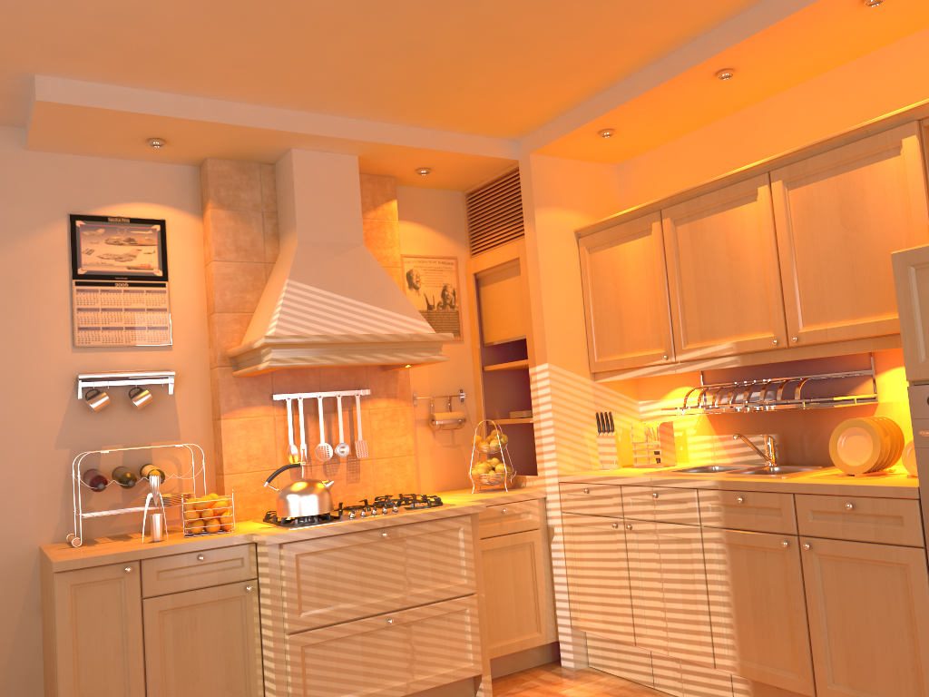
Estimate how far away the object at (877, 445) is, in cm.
294.3
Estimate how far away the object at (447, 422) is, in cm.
444.2
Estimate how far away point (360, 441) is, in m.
4.02
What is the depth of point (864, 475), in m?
2.94
